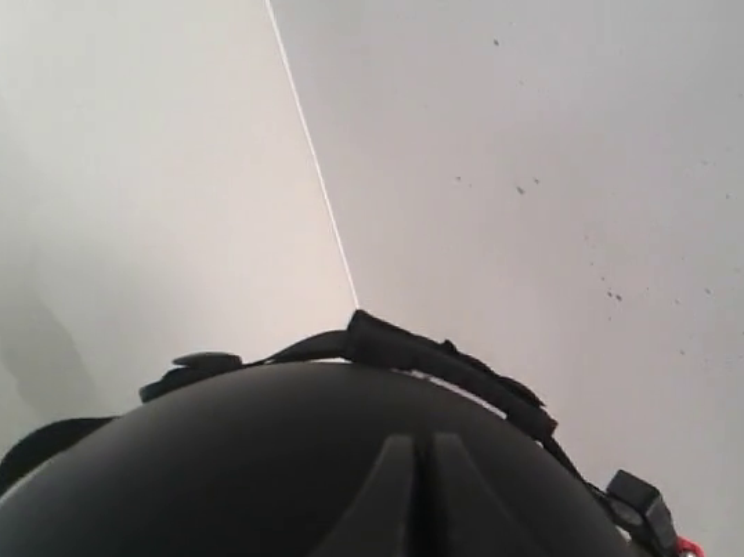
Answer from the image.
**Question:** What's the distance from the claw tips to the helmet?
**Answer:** around 2.3 cm

